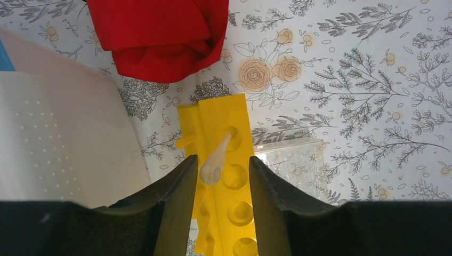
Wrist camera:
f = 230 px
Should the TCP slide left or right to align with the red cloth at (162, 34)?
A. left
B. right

A

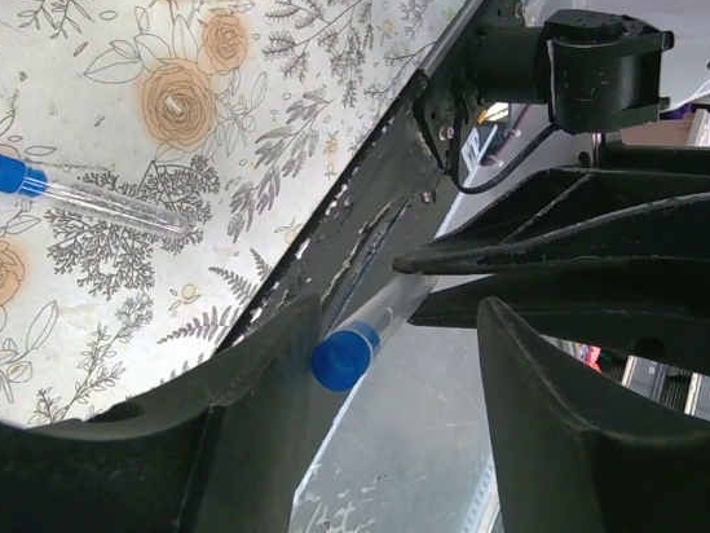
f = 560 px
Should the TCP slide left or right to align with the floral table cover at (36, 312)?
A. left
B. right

A

